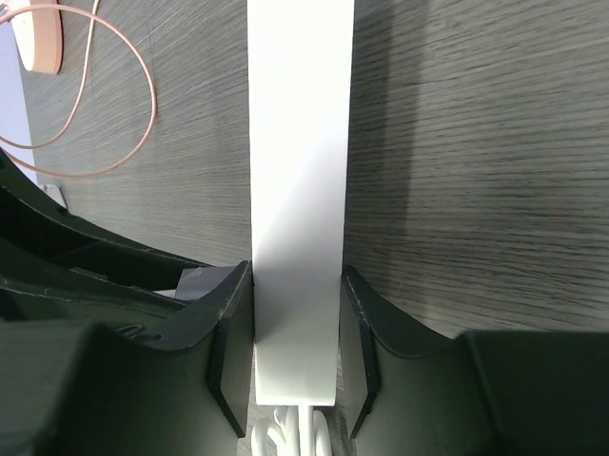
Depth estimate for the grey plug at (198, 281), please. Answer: 15.6 centimetres
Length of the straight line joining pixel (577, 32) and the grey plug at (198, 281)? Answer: 15.2 centimetres
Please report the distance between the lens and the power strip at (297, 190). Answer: 12.0 centimetres
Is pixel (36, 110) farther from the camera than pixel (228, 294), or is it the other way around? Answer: pixel (36, 110)
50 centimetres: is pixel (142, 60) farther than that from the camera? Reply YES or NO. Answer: NO
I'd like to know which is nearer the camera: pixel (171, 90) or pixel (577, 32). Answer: pixel (577, 32)
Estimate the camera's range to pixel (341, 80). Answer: 11.1 centimetres
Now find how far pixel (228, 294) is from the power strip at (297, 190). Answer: 3.9 centimetres
